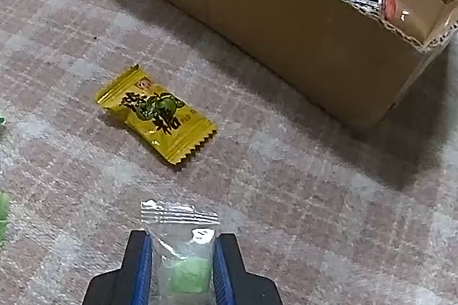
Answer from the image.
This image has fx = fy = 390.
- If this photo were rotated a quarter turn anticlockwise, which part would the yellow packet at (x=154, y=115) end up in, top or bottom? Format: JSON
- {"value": "bottom"}
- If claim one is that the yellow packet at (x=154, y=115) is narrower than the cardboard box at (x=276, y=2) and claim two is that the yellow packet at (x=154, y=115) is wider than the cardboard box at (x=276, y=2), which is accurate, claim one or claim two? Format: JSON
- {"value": "claim one"}
